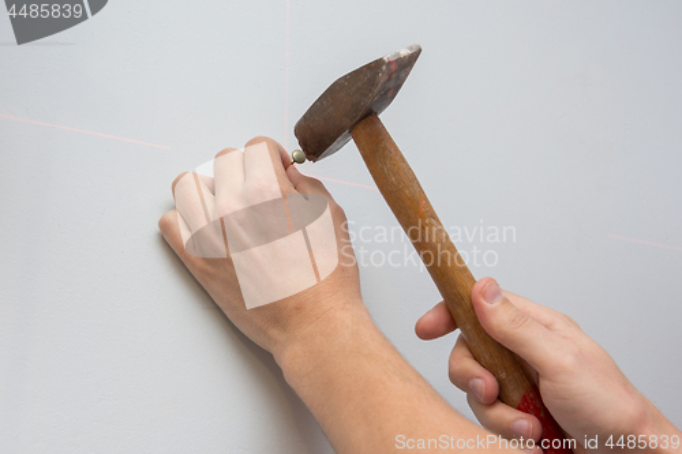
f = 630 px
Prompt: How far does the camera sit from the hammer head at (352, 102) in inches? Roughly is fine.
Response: 15 inches

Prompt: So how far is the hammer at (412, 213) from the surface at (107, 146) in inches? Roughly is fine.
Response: 8 inches

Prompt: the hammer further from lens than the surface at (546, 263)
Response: no

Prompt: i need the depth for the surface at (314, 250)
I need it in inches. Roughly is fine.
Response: 17 inches

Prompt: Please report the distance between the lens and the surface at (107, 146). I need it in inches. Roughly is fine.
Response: 17 inches

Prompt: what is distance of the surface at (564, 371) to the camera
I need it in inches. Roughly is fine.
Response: 14 inches

